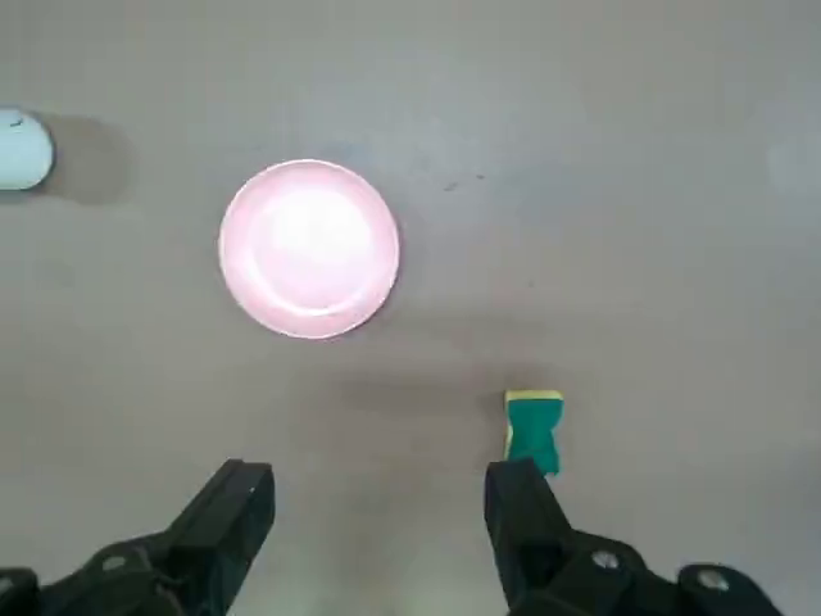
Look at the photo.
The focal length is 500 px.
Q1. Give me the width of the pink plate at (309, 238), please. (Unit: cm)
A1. 20 centimeters

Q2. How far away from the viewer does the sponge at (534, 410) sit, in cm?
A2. 57 centimeters

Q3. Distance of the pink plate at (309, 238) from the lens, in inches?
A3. 22 inches

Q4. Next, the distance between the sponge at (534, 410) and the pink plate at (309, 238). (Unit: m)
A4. 0.33 meters

